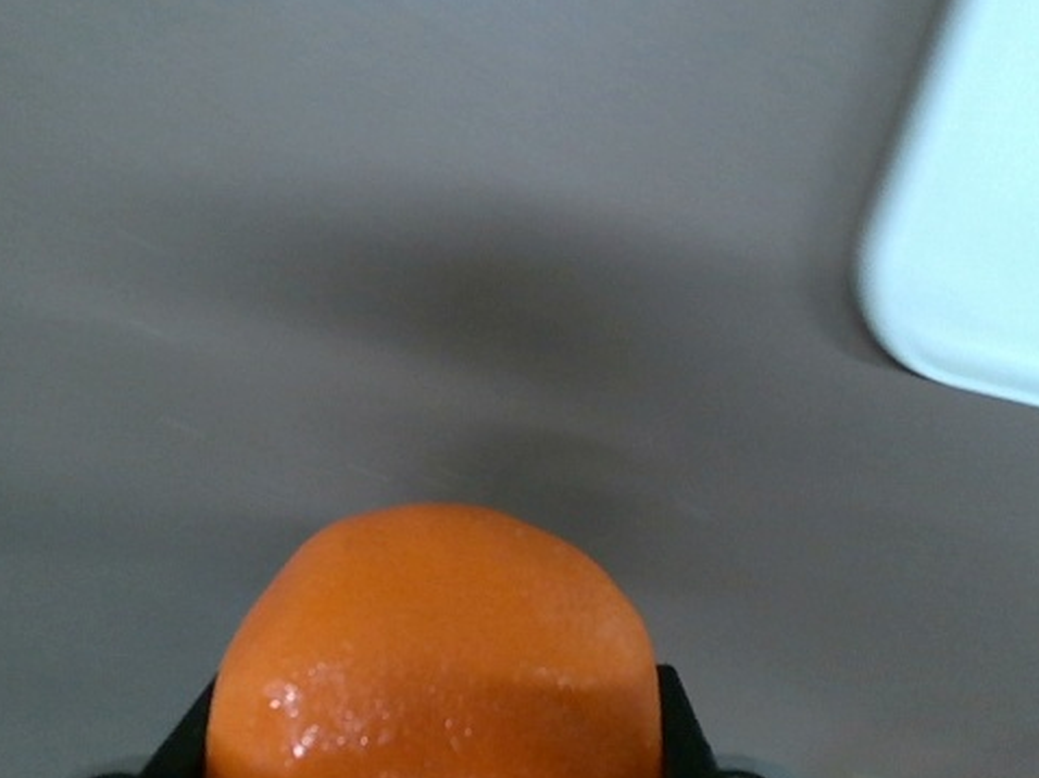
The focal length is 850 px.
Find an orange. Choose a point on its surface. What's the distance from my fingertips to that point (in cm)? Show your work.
Where the fingertips would meet: at (447, 699), depth ≈ 16.4 cm
Orange: at (433, 720), depth ≈ 10.4 cm
Forward = object depth - fingertip depth = 10.4 - 16.4 = -6.0 cm
Right of the fingertips ≈ 0.2 cm
Down from the fingertips ≈ -2.0 cm
Distance = √(forward² + right² + down²) = √((-6.0)² + 0.2² + (-2.0)²) = 6.3 cm
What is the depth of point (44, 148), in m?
0.223
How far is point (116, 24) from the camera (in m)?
0.213
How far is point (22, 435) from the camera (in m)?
0.248
